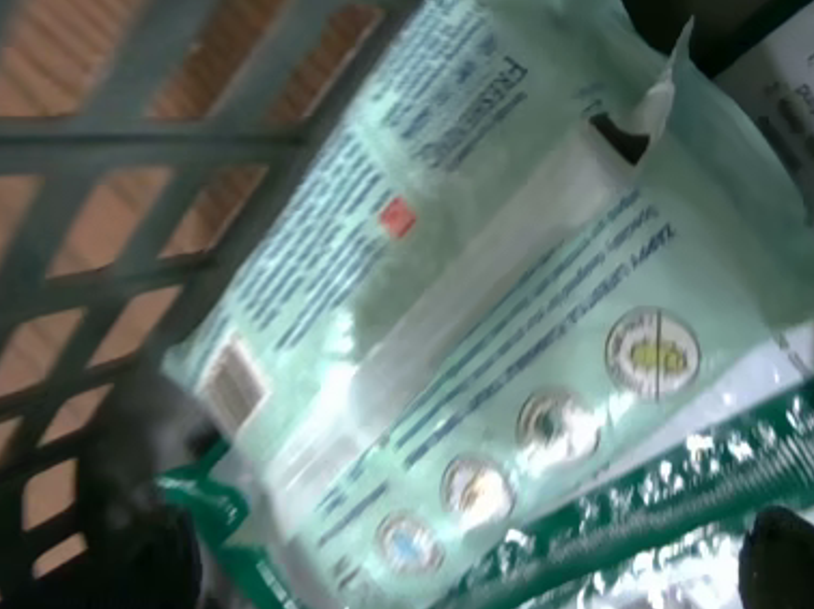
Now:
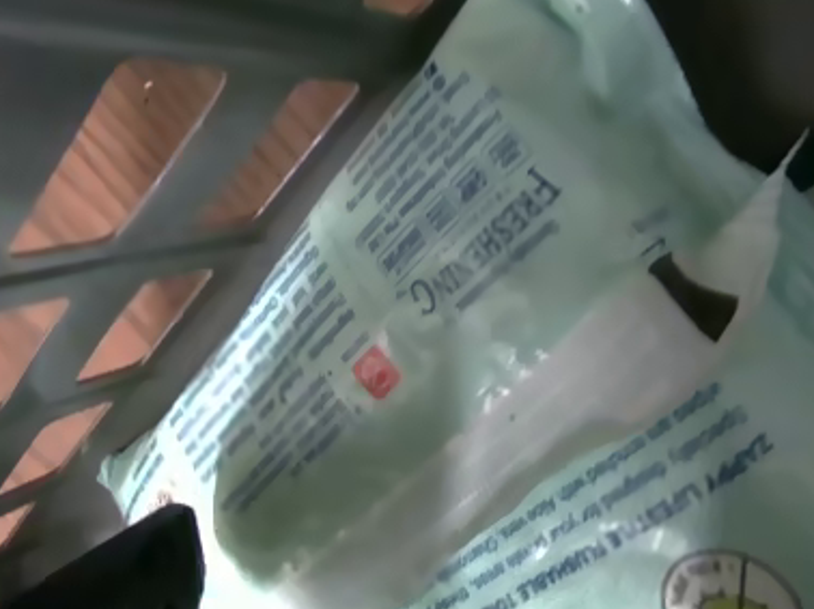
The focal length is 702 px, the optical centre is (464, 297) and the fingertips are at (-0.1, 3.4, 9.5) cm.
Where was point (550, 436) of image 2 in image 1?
[521, 246]
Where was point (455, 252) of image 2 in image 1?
[453, 120]
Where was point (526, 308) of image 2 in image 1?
[505, 155]
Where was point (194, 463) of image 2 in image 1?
[254, 317]
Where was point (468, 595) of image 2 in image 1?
[468, 385]
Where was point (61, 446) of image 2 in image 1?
[137, 330]
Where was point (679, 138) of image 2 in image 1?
[614, 37]
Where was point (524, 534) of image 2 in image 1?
[507, 330]
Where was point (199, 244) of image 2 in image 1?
[257, 143]
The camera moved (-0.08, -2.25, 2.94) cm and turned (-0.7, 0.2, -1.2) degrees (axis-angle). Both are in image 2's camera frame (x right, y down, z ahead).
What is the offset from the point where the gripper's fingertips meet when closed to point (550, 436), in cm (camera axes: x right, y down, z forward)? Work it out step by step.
Same point in image 1: (521, 246)
Lens distortion: small
With the camera's turn undone = (521, 246) rotated by (0.7, -0.2, 1.2) degrees = (520, 239)
Parallax in y = 239 - 436 = -197 px
Pixels from centre = 239 - 297 = -58 px
Depth = (focal length * move down - pixels from centre * move ahead) / parallax = (702 * (-2.25) - (-58) * 2.94) / (-197) = (-1579.5 - (-170.52)) / (-197) = -1408.98 / (-197) = 7.2 cm
Right of the camera = (x - centre x) * depth / focal length = (550 - 464) * 7.2 / 702 = 0.9 cm
Down from the camera = (y - centre y) * depth / focal length = (436 - 297) * 7.2 / 702 = 1.4 cm
Offset = (right, down, depth) - fingertips = (0.9, 1.4, 7.2) - (-0.1, 3.4, 9.5) = (1.0, -2.0, -2.3) cm
Between the fingers? no
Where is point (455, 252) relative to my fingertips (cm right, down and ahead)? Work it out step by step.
Same point in image 1: (453, 120)
Lens distortion: small
With the camera's turn undone = (453, 120) rotated by (0.7, -0.2, 1.2) degrees = (454, 111)
Parallax in y = 111 - 252 = -141 px
Pixels from centre = 111 - 297 = -186 px
Depth = (focal length * move down - pixels from centre * move ahead) / parallax = (702 * (-2.25) - (-186) * 2.94) / (-141) = (-1579.5 - (-546.84)) / (-141) = -1032.66 / (-141) = 7.3 cm
Right of the camera = (x - centre x) * depth / focal length = (455 - 464) * 7.3 / 702 = -0.1 cm
Down from the camera = (y - centre y) * depth / focal length = (252 - 297) * 7.3 / 702 = -0.5 cm
Offset = (right, down, depth) - fingertips = (-0.1, -0.5, 7.3) - (-0.1, 3.4, 9.5) = (0.0, -3.9, -2.2) cm
Between the fingers? no
